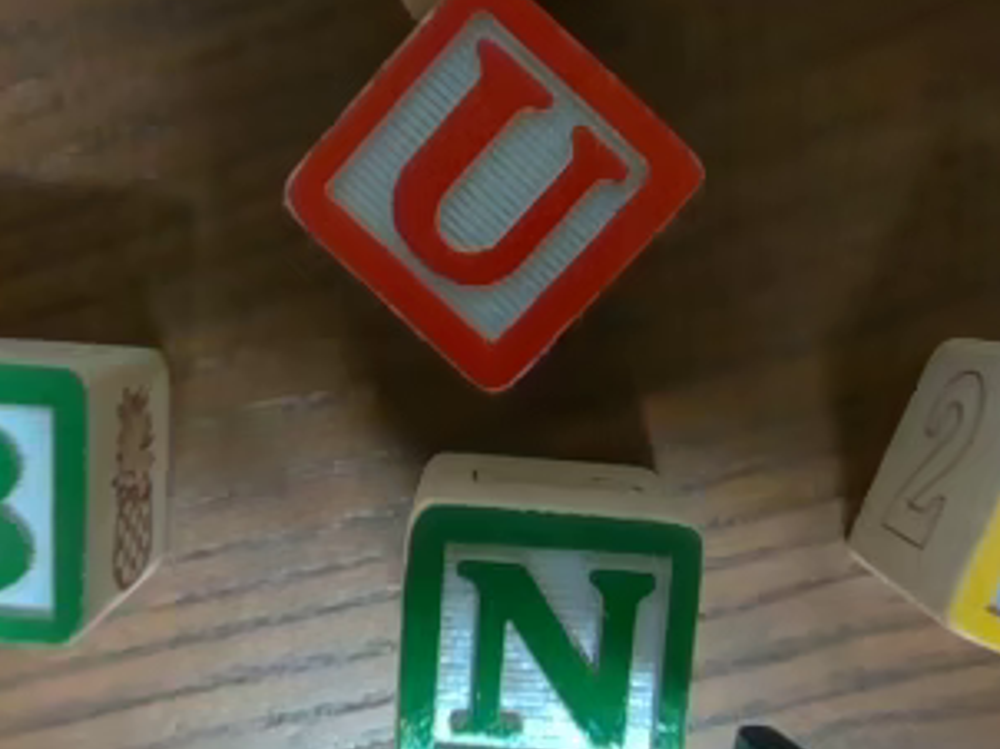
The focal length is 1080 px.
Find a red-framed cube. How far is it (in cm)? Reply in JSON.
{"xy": [495, 177], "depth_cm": 10.4}
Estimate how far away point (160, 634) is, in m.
0.146
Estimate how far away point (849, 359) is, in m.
0.132
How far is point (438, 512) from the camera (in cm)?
10.8
